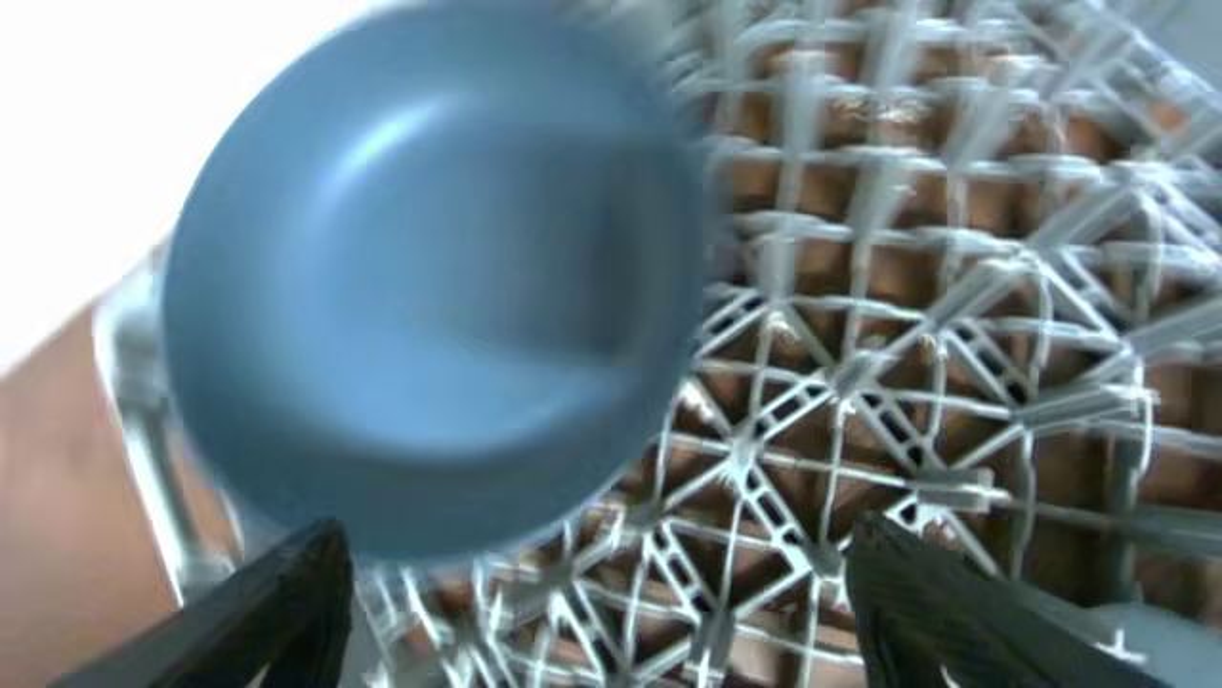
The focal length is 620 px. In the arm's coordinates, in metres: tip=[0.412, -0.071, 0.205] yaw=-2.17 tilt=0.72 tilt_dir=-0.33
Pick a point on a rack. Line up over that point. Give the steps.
Rack: pixel (917, 287)
Where the gripper would land: (707, 527)
Error right in the image ≈ 0.101 m
Error up in the image ≈ 0.108 m
Image right, in the arm's axes = (cos(yaw), sin(yaw)) = (cos(-2.17), sin(-2.17)) = (-0.564, -0.826)
Image up, in the arm's axes = (-sin(yaw), cos(yaw)) = (0.826, -0.564)
Move = error right * image right + error up * image up = 0.101 * (-0.564, -0.826) + 0.108 * (0.826, -0.564) = (0.032, -0.144) m
Goal = tip + move = (0.412, -0.071) + (0.032, -0.144) = (0.444, -0.215) m
Length of the move = sqrt(0.032^2 + (-0.144)^2) = 0.148 m
Lined up to begin with (within 0.02 m)? 0.148 >= 0.02, so no
